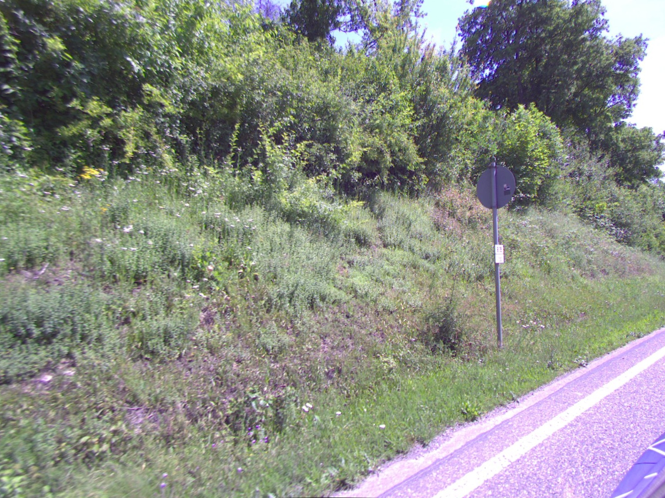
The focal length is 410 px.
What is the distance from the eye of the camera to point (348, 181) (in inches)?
331

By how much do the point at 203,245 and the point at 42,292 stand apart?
1790 millimetres

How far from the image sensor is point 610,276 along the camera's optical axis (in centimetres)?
1200

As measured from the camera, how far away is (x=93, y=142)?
18.6ft

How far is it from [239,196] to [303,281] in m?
1.99

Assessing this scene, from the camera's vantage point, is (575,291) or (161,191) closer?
(161,191)

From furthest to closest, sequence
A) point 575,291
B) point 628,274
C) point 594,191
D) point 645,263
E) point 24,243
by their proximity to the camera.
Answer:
1. point 594,191
2. point 645,263
3. point 628,274
4. point 575,291
5. point 24,243

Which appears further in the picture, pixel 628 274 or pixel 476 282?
pixel 628 274

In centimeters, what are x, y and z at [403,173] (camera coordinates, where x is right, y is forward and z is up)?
(191, 1107, 196)

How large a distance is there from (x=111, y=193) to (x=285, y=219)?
7.74ft

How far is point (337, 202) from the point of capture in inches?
308

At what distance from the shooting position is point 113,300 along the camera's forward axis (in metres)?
3.76

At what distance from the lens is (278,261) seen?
5178 millimetres

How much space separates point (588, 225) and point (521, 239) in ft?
30.5

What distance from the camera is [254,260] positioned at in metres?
5.02

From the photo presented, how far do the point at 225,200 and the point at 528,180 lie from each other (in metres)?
10.5

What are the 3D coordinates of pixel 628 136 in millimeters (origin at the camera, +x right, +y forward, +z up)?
(19587, 27391, 7179)

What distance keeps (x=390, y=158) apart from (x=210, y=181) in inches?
184

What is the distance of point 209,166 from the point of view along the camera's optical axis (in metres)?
6.39

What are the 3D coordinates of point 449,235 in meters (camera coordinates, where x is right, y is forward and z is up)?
(2.46, 8.68, 0.26)

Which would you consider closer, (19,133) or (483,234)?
(19,133)

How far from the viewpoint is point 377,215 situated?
853 centimetres

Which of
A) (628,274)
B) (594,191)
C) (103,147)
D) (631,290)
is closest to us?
(103,147)
